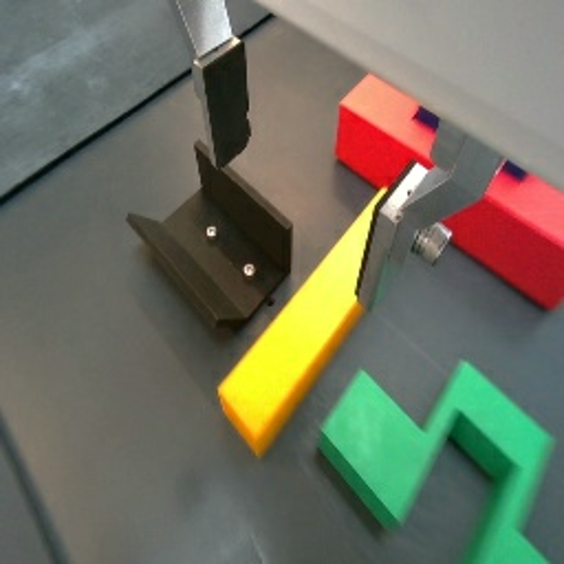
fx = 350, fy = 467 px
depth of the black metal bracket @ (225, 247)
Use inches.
12.6
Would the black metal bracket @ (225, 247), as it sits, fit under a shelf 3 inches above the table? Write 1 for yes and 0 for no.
1
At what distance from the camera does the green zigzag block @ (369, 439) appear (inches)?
8.7
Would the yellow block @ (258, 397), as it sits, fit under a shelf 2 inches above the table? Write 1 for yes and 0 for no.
1
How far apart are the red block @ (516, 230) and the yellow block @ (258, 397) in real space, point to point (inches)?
9.0
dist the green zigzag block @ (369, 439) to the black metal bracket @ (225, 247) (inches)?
7.0
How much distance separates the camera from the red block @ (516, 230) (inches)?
10.9
